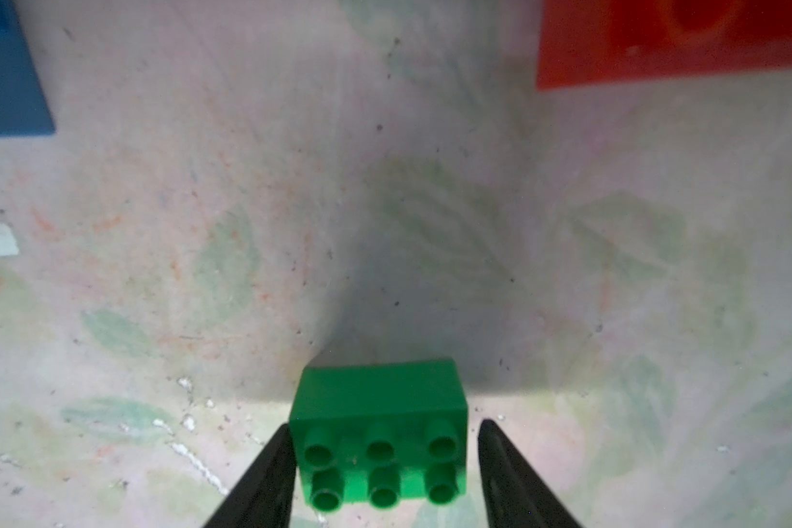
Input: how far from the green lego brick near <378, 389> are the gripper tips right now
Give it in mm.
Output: 14 millimeters
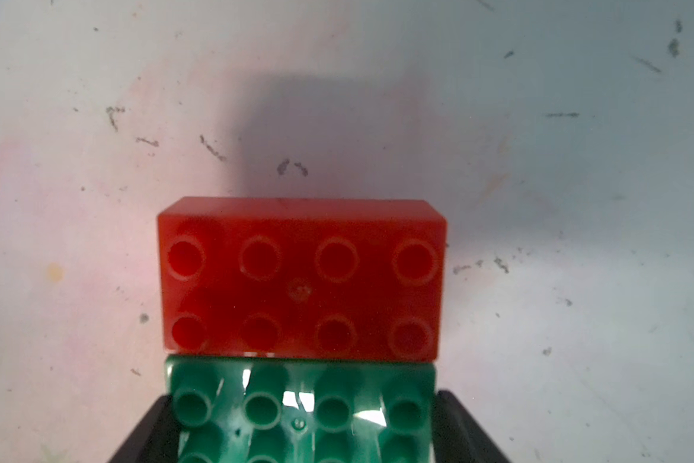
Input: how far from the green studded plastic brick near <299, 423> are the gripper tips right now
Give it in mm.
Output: 3 millimeters
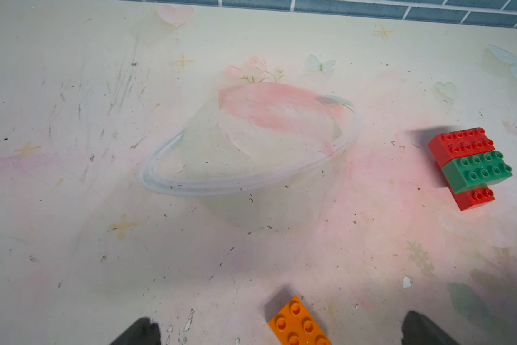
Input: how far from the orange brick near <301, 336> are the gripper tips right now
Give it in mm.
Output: 138 millimeters
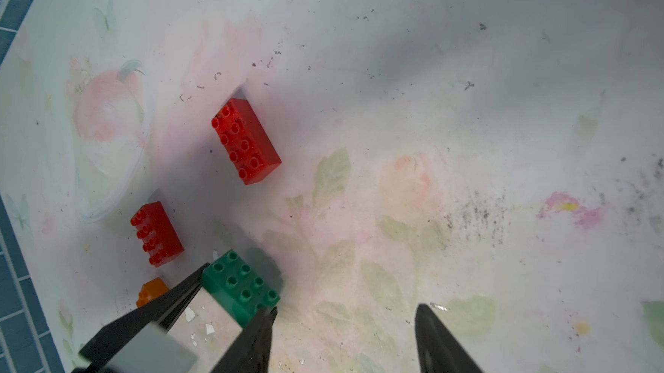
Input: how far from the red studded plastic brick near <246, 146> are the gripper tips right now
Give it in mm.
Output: 162 millimeters
